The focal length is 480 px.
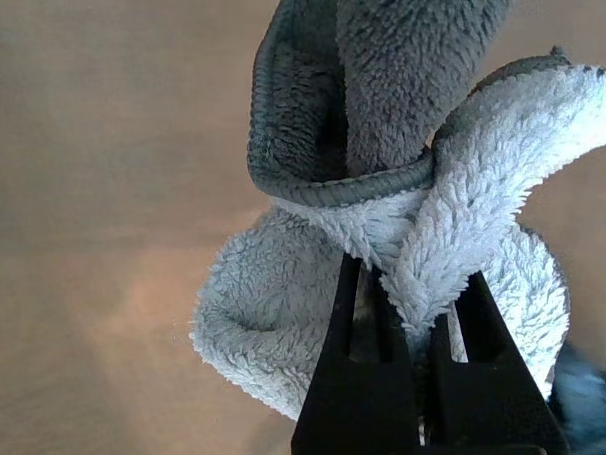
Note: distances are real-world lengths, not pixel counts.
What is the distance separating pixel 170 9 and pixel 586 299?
1.819 ft

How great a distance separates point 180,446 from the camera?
546 mm

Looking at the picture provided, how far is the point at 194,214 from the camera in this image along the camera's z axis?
0.403m

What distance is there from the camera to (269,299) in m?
0.134

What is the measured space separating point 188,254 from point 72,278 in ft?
0.305

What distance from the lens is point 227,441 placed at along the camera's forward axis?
559mm

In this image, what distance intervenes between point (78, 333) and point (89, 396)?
8.2 cm

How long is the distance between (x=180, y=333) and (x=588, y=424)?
41.7cm

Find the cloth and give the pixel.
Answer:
(406,213)

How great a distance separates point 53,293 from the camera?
41.5cm

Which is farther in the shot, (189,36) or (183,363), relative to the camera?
(183,363)

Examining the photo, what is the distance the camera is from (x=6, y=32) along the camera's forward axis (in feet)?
1.052

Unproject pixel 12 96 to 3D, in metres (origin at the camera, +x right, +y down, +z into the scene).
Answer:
(-0.188, -0.085, 0.338)

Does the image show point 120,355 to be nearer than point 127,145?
No

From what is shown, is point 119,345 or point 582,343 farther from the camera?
point 582,343

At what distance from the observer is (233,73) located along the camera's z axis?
1.169 ft

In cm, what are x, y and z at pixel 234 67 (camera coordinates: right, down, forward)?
(-4.8, -11.5, 35.5)

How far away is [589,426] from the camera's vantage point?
0.440m
